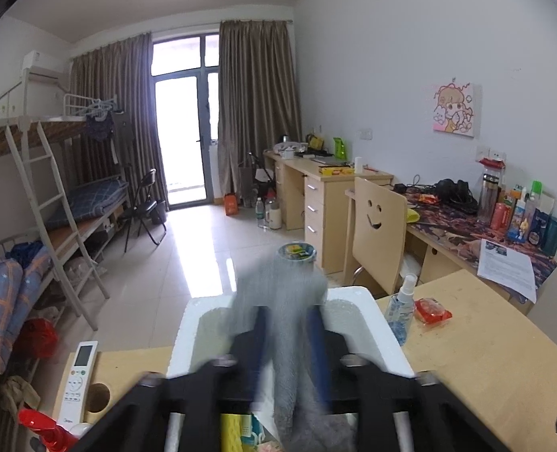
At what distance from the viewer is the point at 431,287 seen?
457 mm

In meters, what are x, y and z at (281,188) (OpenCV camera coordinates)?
(0.028, -0.385, 2.549)

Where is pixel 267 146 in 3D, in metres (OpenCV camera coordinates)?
(-0.161, -1.113, 3.347)

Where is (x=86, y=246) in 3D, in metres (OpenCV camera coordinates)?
(-2.095, 0.160, 2.094)

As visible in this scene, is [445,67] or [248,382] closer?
[248,382]

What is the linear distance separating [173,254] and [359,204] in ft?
5.946

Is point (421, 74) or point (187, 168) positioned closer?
point (421, 74)

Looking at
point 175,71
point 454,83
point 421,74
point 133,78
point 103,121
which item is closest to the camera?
point 454,83

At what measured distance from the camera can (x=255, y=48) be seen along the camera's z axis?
2.776 metres

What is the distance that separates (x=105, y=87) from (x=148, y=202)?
6.282ft

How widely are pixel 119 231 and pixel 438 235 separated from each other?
11.085ft

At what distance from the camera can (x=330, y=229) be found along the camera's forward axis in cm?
165.9

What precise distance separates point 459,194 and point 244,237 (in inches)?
78.42

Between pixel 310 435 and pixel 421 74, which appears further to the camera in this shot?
pixel 421 74

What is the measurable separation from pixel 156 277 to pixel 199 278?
403 millimetres

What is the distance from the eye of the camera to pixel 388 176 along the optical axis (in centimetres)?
161.3

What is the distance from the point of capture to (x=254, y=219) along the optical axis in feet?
9.576

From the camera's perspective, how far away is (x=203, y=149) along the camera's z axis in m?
3.301

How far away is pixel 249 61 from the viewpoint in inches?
111.91

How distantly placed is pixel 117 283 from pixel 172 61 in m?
3.007

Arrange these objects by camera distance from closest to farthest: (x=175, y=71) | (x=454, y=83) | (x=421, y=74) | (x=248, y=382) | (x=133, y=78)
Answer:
(x=248, y=382) → (x=454, y=83) → (x=421, y=74) → (x=133, y=78) → (x=175, y=71)

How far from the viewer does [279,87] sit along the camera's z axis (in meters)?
3.079

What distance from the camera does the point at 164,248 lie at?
2.334 m
